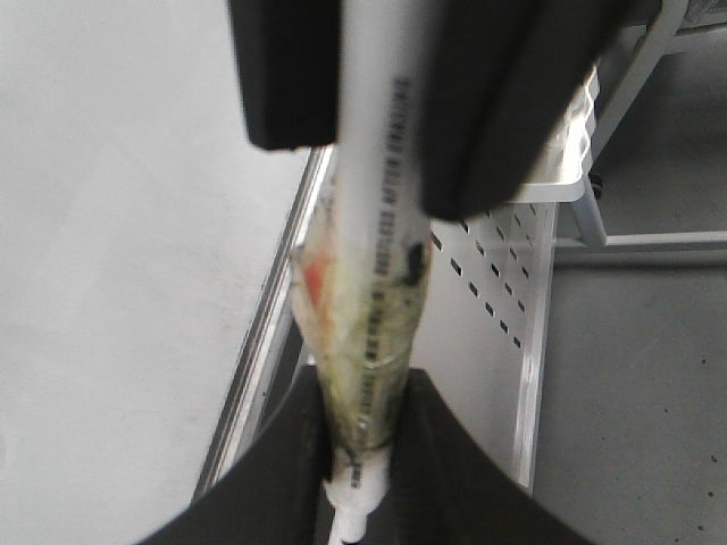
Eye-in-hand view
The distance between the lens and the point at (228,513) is 6.5 cm.
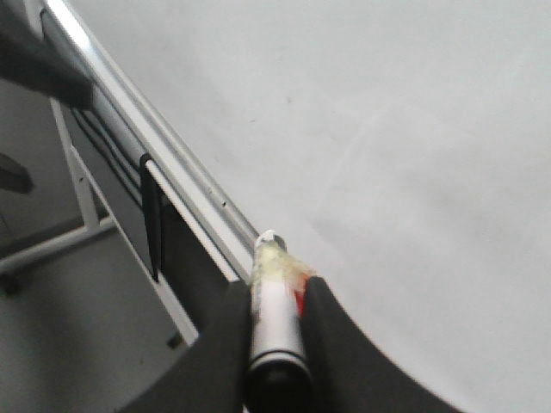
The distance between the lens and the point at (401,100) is 17.9 cm.
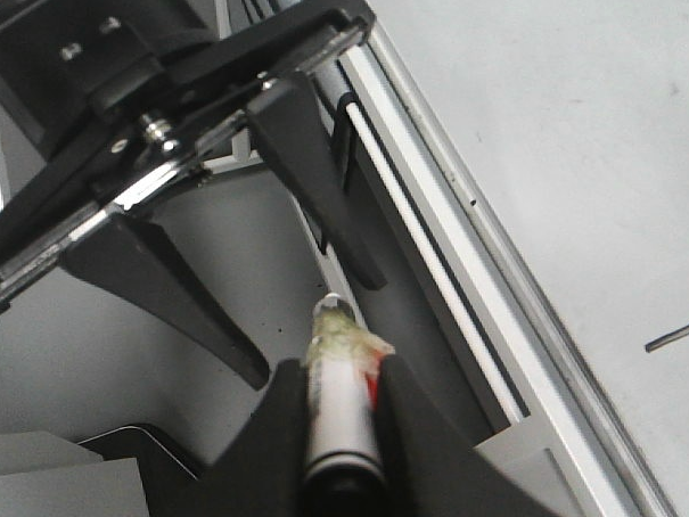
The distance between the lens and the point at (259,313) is 119.3 cm.
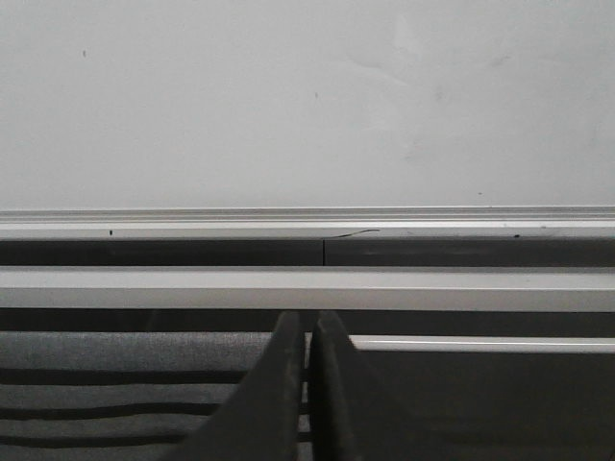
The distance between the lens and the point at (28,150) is 25.2 cm.
